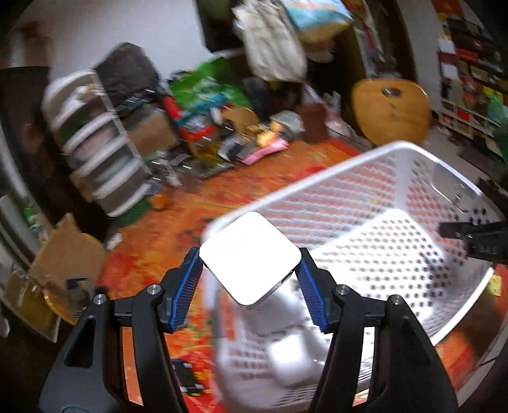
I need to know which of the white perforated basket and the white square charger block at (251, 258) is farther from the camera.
white perforated basket

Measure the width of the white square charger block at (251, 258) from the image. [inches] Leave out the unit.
1.7

